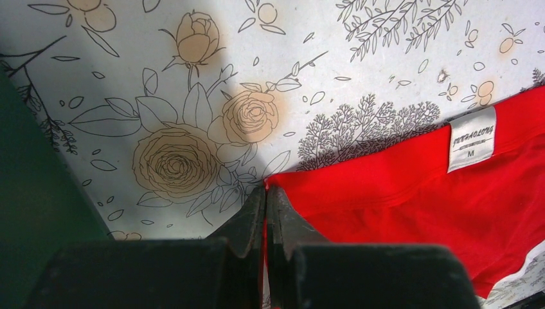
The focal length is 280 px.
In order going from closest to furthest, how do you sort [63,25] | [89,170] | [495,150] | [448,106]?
[63,25], [89,170], [448,106], [495,150]

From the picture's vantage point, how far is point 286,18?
11.3 centimetres

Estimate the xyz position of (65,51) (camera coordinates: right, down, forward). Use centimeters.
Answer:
(-7.4, -3.8, 9.7)

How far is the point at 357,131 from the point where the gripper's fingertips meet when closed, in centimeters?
5.8

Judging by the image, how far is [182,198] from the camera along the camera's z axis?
139 millimetres

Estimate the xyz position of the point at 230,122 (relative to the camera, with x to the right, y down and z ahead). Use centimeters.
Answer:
(-2.0, -1.6, 12.7)

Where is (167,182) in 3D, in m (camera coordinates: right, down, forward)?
(-0.051, 0.012, 0.133)

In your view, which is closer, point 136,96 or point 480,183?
point 136,96

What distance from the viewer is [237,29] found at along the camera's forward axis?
0.358 ft

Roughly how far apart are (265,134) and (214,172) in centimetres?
3.2

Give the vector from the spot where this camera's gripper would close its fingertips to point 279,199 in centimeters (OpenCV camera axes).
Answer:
(0.5, -0.1, -3.5)

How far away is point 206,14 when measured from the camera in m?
0.10

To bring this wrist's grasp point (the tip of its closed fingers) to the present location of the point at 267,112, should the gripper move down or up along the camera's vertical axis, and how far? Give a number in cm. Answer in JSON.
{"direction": "up", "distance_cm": 4.0}

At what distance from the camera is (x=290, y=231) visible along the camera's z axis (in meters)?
0.08

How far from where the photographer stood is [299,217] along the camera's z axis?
96 millimetres

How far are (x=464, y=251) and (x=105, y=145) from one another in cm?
25.9

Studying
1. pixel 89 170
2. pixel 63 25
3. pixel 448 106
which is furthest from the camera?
pixel 448 106

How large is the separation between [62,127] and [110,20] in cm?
4.6

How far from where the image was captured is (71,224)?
0.12m

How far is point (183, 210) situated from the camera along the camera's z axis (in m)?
0.14

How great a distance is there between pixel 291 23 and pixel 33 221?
0.410 ft

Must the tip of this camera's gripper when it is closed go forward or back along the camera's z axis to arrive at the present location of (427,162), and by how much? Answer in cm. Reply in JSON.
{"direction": "forward", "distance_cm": 2.2}

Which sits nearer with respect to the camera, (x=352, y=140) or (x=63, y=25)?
(x=63, y=25)

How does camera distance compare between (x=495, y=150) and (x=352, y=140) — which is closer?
(x=352, y=140)

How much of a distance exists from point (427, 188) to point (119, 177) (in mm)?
183

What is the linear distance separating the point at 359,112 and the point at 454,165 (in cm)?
8.5

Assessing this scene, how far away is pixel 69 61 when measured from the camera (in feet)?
0.32
